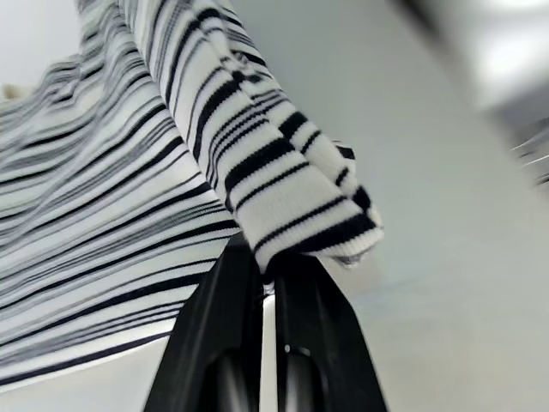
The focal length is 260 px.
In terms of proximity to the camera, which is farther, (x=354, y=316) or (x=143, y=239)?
(x=143, y=239)

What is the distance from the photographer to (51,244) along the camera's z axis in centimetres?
13.7

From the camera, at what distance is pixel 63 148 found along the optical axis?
0.505ft

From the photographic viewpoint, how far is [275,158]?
0.068 metres

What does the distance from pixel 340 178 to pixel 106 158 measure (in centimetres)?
12.7

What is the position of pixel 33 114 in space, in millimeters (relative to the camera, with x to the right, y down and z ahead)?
(-160, -70, 168)

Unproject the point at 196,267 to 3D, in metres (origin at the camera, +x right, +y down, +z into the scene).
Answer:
(-0.032, 0.019, 0.104)

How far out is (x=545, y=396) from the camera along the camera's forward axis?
0.107m

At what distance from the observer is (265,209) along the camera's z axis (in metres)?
0.066

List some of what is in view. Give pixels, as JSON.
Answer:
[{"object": "table", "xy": [446, 197]}]

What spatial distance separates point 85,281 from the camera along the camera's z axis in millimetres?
129

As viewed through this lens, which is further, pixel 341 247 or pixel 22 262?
pixel 22 262

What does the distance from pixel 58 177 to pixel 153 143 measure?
0.228ft

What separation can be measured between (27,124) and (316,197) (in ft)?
0.687

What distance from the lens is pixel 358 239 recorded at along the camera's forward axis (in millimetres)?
62

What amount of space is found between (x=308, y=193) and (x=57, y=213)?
149 mm

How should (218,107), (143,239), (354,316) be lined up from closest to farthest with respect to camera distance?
(354,316) < (218,107) < (143,239)

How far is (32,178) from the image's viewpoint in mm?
156
